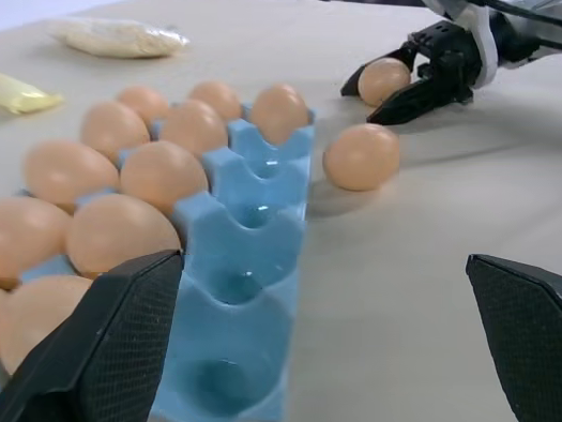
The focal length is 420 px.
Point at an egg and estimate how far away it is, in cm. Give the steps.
Location: (362, 160)
Edge pixels: (323, 157), (399, 157)
Size in pixels = 399 - 323 = 76 px
Real size ~ 4.8 cm
Depth = focal length * real size / size in pixels = 420 * 4.8 / 76 = 26.5 cm
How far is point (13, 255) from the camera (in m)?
0.165
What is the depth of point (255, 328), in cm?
16.1
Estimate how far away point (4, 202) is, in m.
0.172
